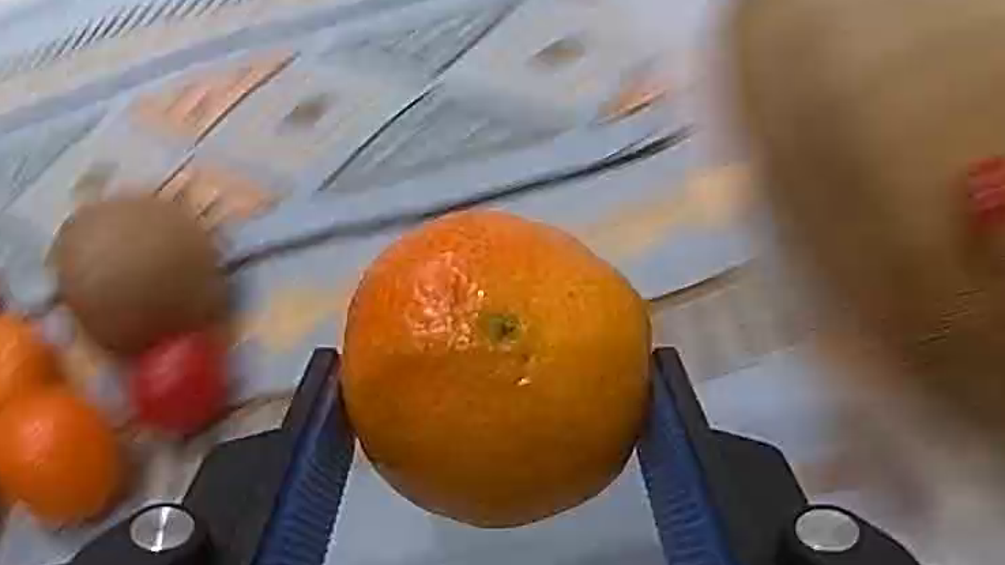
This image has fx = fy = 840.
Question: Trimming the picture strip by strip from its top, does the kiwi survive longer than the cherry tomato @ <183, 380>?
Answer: No.

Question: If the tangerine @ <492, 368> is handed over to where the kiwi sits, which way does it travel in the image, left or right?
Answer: Left.

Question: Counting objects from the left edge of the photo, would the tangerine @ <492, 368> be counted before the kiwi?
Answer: No.

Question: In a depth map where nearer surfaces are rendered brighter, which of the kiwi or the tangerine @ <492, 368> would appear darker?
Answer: The kiwi.

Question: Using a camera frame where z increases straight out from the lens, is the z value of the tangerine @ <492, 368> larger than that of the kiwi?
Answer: No.

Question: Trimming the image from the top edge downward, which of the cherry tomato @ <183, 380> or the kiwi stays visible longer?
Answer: The cherry tomato.

